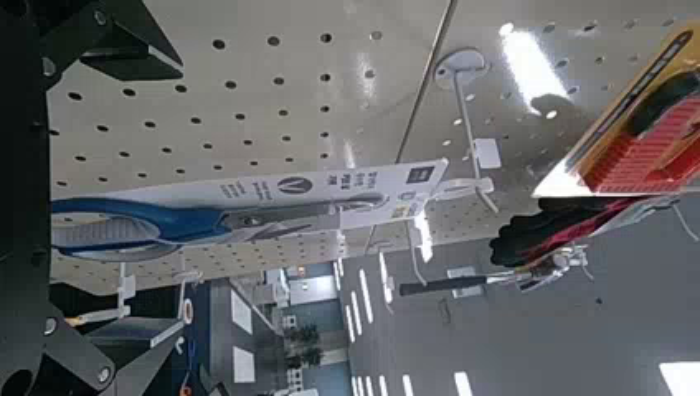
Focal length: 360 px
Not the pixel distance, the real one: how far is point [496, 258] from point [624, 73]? Approximately 20.5 cm.
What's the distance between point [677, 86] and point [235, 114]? Approximately 24.5 cm.
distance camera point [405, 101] Approximately 25.9 cm.
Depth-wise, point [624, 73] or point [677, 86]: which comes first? Point [677, 86].
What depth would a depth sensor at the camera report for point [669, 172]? Approximately 23.6 cm.
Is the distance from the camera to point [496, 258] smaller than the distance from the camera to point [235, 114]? No.
